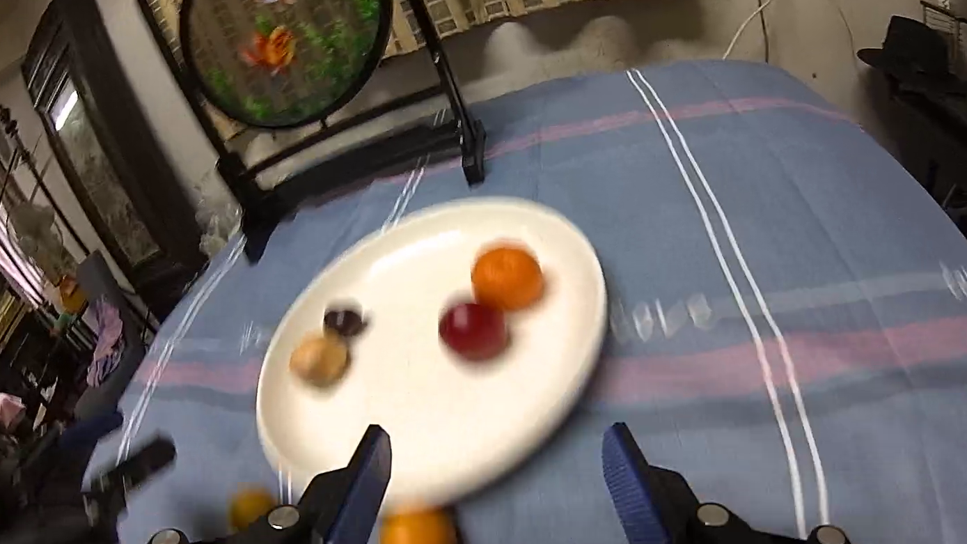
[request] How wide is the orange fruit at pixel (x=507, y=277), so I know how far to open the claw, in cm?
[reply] 4.6
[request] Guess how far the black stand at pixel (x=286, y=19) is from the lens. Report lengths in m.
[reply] 0.364
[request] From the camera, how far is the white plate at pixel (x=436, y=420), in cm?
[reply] 25.1
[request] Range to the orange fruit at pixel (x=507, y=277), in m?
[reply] 0.266
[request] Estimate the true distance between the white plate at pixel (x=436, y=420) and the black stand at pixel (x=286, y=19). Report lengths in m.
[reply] 0.481
